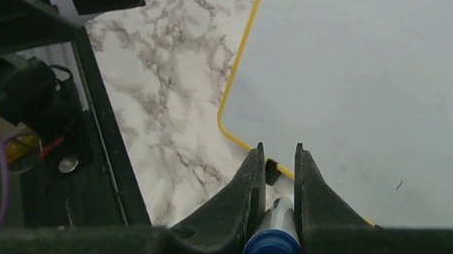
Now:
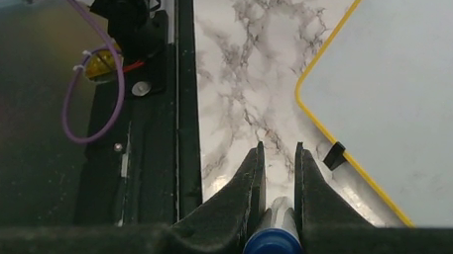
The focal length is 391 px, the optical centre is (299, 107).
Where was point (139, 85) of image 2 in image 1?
[65, 161]
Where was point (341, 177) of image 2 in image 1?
[283, 188]
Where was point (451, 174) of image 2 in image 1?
[370, 158]
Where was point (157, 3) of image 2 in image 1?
[62, 72]
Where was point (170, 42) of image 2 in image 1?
[85, 108]
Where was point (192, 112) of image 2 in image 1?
[127, 171]
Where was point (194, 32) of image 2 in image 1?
[106, 92]
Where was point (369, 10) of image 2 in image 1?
[261, 33]
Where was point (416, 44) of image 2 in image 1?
[309, 54]
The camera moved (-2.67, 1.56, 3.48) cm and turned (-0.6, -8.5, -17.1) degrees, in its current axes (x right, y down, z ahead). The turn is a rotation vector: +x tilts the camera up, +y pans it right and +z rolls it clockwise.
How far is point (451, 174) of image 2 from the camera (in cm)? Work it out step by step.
In image 1: (370, 158)
Lens distortion: small
Without the rotation = (370, 158) rotated by (0.6, 8.5, 17.1) degrees = (412, 184)
Disparity in x = 412 - 451 = -39 px
Pixels from centre = 412 - 299 = 113 px
Depth = (focal length × move right - pixels from centre × move ahead) / disparity = (391 × (-2.67) - 113 × 3.48) / (-39) = (-1043.97 - 393.24) / (-39) = -1437.21 / (-39) = 36.9 cm
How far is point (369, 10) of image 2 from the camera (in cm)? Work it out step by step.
In image 1: (261, 33)
Lens distortion: small
Without the rotation = (261, 33) rotated by (0.6, 8.5, 17.1) degrees = (342, 29)
Disparity in x = 342 - 369 = -27 px
Pixels from centre = 342 - 299 = 43 px
Depth = (focal length × move right - pixels from centre × move ahead) / disparity = (391 × (-2.67) - 43 × 3.48) / (-27) = (-1043.97 - 149.64) / (-27) = -1193.61 / (-27) = 44.2 cm
